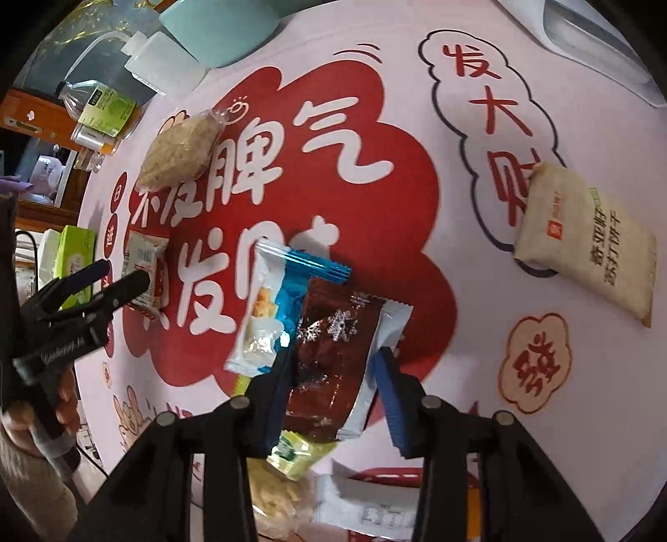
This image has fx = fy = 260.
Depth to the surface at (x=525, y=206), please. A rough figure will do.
11 cm
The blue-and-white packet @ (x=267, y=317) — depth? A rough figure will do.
13 cm
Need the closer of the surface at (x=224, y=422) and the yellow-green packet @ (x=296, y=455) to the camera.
the surface at (x=224, y=422)
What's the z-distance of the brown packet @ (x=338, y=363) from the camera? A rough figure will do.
12 cm
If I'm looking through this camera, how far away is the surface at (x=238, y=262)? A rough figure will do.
16 cm
